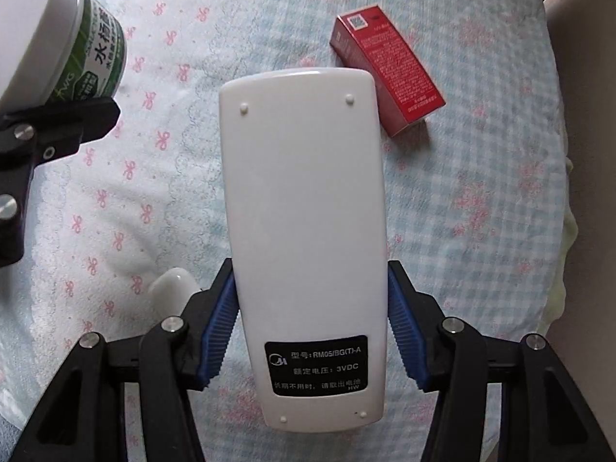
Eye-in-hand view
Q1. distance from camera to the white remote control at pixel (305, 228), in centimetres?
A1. Approx. 10 centimetres

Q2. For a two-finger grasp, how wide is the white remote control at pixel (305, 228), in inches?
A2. Approx. 2 inches

